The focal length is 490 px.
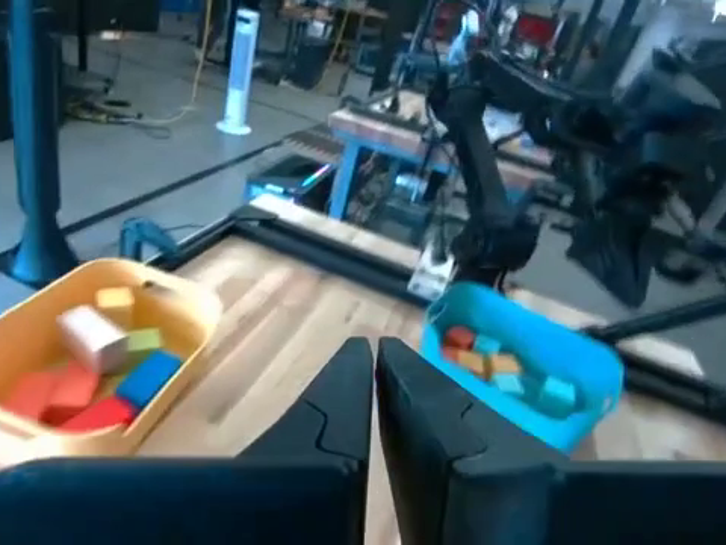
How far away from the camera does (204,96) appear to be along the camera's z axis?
15.325 feet

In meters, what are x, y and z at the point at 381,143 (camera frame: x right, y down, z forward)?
(0.062, -0.448, 1.710)

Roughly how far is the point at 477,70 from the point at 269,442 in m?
0.71

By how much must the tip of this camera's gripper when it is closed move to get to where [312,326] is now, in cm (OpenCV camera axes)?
(-6.7, 4.7, 49.7)

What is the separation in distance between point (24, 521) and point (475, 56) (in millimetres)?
741

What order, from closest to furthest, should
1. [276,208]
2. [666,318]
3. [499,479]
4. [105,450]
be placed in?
1. [499,479]
2. [105,450]
3. [666,318]
4. [276,208]

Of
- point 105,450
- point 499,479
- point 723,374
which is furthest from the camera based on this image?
point 723,374

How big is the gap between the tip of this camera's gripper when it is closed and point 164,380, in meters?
0.37

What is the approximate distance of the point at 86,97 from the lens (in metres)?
3.70

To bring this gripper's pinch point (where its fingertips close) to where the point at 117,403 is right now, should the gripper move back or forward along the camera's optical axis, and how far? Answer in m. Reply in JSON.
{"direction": "forward", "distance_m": 0.279}

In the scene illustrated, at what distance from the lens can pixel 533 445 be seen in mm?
63

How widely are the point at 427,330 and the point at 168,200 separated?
2.54 metres

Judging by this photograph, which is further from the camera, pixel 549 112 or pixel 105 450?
pixel 549 112

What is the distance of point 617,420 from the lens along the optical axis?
1.968 ft

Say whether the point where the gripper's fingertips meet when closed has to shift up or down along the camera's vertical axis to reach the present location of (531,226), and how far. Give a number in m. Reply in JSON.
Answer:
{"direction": "up", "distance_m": 0.078}

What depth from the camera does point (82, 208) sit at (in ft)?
7.97

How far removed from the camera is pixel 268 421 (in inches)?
18.11

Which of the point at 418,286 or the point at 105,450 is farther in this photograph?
the point at 418,286

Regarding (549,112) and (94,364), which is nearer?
(94,364)

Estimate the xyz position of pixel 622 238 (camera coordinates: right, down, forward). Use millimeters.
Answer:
(218, -29, 427)

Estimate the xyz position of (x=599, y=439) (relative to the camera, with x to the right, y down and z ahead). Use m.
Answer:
(0.263, 0.187, 0.560)

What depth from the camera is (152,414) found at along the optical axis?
15.26 inches

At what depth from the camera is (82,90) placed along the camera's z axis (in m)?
3.77

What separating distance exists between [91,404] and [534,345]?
491 mm

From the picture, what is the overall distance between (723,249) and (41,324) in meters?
0.60

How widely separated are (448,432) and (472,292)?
58.2cm

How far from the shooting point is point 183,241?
2.197 ft
